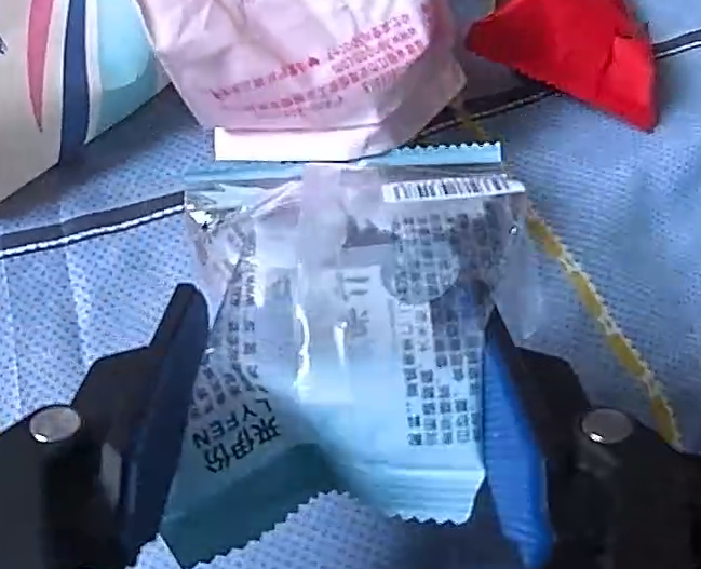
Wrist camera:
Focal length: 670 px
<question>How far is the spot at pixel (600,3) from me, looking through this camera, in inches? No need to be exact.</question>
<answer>8in</answer>
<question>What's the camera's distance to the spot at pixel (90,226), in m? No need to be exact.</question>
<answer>0.18m</answer>
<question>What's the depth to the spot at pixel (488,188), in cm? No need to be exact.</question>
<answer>12cm</answer>
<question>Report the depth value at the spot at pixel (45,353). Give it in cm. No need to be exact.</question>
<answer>16cm</answer>
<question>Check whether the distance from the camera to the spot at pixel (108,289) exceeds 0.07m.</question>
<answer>yes</answer>
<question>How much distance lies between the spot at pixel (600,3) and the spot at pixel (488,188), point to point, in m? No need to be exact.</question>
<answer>0.13m</answer>
